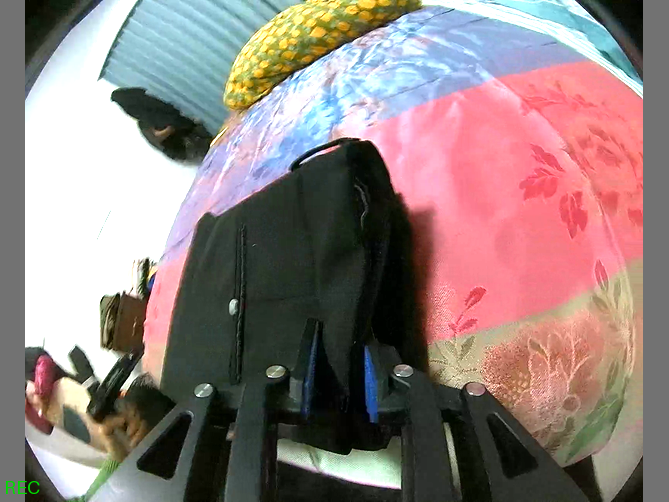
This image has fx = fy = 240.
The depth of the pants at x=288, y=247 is 0.14 meters.
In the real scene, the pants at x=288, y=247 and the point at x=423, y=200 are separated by 0.10 meters, point to point.
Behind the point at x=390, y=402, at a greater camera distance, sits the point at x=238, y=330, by 0.08 meters.
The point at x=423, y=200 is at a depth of 0.16 meters.
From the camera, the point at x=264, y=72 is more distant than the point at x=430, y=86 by 0.45 meters.
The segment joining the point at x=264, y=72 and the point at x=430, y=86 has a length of 0.80 meters.
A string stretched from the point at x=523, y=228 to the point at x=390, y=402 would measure 0.12 meters.
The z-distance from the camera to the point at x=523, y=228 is 0.11 meters.
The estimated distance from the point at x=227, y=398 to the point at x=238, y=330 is 0.09 meters.
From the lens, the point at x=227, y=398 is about 0.06 meters away.
